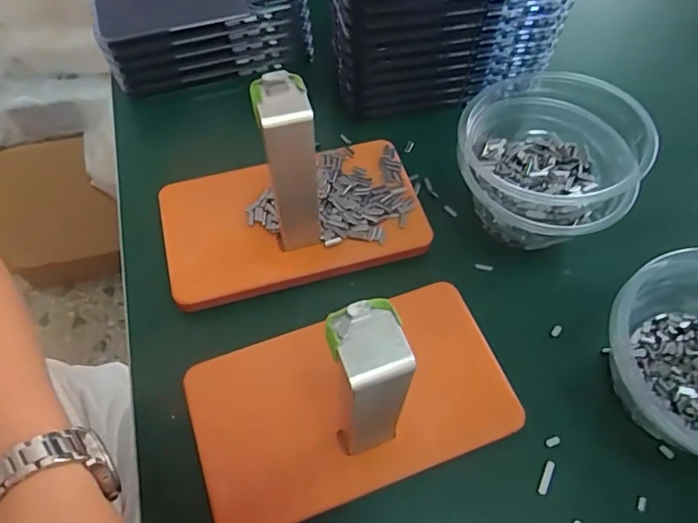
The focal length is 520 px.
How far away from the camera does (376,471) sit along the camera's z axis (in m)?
0.276

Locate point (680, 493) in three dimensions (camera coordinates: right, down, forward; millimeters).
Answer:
(177, 124, 280)

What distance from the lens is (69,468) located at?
0.202 m

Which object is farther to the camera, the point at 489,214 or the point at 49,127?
the point at 49,127

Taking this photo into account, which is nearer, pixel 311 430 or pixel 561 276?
pixel 311 430

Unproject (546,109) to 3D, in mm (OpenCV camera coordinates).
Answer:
(135, -104, 359)

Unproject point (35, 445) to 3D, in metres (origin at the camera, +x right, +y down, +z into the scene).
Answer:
(-0.121, 0.071, 0.202)

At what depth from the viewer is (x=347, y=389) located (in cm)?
29.7

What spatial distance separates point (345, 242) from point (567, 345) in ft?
0.505

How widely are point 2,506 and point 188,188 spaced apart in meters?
0.228

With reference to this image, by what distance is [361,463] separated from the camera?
27.8 cm

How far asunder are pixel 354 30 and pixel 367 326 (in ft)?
0.779

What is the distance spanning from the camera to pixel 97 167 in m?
0.809

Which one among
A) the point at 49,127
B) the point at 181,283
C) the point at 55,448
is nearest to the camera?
the point at 55,448

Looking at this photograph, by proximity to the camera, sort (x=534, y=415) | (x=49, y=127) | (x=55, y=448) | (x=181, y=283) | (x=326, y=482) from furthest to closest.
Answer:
(x=49, y=127), (x=181, y=283), (x=534, y=415), (x=326, y=482), (x=55, y=448)

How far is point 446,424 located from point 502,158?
0.604ft

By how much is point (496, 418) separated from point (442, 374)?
3.7 cm

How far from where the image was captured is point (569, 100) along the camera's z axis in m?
0.349

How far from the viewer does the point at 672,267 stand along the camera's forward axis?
29.8 cm

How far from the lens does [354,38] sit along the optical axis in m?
0.356

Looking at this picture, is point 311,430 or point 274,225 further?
point 274,225

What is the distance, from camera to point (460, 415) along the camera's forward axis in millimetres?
287

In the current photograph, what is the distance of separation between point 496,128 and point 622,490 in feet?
0.766
